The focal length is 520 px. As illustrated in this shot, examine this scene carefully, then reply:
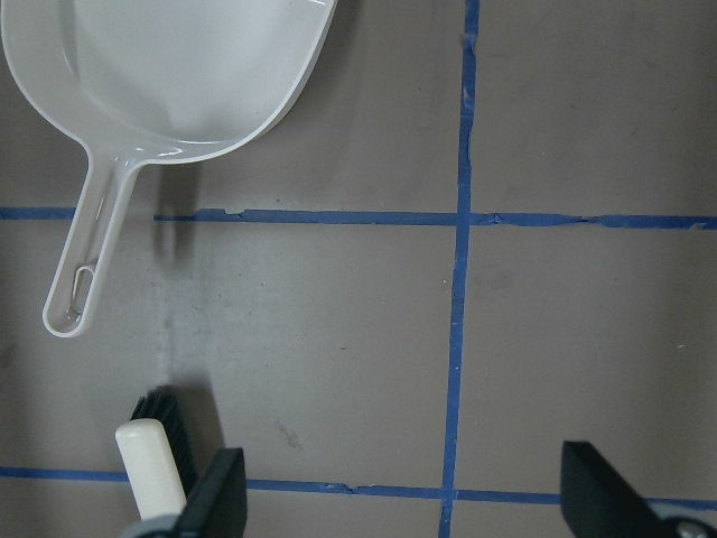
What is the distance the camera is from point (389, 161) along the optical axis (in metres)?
0.40

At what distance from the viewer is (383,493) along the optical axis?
45.7cm

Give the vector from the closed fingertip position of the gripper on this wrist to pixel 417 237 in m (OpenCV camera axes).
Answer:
(0.033, -0.083, 0.252)

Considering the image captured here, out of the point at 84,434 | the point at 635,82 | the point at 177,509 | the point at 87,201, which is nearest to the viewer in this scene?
the point at 87,201

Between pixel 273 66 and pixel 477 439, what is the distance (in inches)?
13.54

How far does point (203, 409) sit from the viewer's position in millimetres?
454

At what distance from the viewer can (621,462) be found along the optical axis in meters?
0.44

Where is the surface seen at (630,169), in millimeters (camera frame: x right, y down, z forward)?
(202, -75, 391)

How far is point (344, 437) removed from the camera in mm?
450

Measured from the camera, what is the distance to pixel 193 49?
0.40 metres

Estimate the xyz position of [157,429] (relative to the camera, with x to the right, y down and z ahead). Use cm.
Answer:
(-15.7, 12.4, 40.2)

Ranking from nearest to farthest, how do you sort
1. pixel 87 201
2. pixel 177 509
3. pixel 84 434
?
pixel 87 201 < pixel 177 509 < pixel 84 434

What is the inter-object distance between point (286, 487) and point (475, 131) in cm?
34.1

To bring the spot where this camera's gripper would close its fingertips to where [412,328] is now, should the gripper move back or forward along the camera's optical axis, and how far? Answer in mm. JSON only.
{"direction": "forward", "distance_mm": 267}

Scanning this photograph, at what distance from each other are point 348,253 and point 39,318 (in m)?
0.28

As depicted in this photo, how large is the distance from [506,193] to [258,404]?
0.27 metres

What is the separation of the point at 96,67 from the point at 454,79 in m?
0.28

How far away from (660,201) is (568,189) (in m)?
0.07

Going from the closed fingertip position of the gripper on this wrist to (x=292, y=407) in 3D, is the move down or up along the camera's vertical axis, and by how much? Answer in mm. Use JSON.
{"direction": "down", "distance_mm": 61}

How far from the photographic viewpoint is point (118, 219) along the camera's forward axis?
35.6 cm

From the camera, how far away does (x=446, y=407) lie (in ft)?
1.44

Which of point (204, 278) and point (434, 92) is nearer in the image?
point (434, 92)

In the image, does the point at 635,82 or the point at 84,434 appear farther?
the point at 84,434

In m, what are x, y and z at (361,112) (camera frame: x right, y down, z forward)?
(0.000, -0.119, 0.397)

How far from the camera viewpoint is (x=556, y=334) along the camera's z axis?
1.376 ft

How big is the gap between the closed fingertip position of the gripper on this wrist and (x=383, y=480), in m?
0.32
